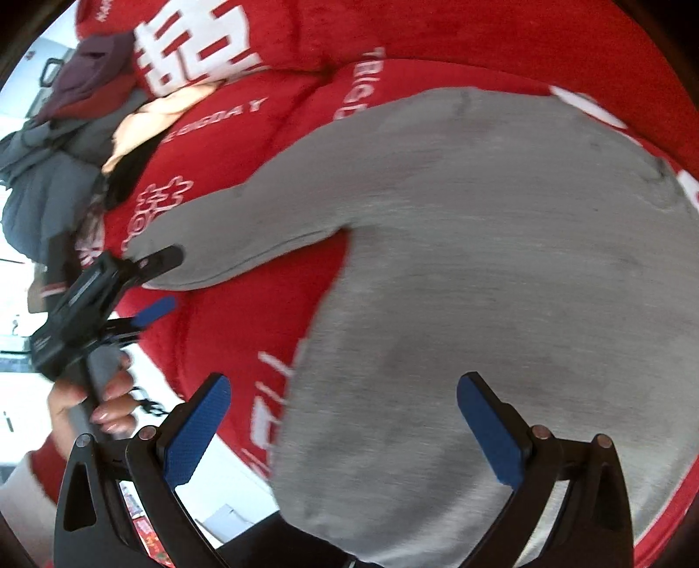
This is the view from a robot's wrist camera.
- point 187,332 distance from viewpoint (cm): 27.4
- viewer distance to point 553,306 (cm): 12.4
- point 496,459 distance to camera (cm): 6.7
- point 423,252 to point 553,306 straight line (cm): 9.0
